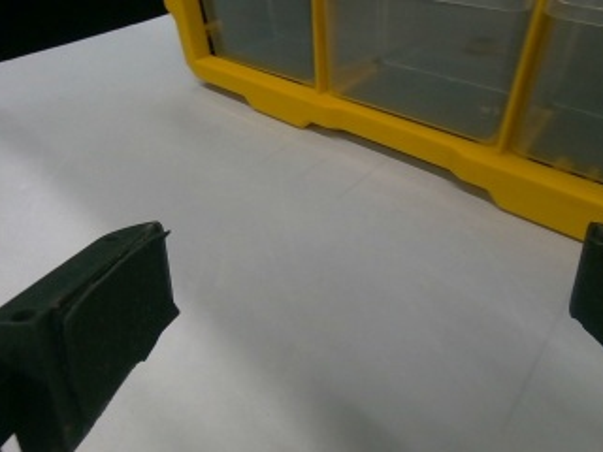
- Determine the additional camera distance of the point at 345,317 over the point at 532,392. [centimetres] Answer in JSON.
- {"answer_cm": 3.1}
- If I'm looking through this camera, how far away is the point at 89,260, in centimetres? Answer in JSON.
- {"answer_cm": 7.5}
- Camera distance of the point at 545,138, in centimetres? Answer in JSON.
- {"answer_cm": 18.1}
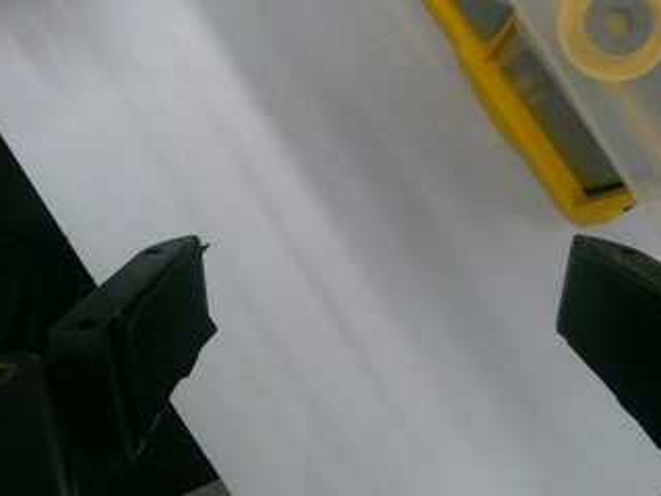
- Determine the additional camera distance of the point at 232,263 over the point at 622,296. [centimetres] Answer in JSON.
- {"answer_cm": 25.9}
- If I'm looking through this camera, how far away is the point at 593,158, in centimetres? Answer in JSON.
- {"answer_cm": 26.7}
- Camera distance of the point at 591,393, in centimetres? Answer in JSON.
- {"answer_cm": 32.8}
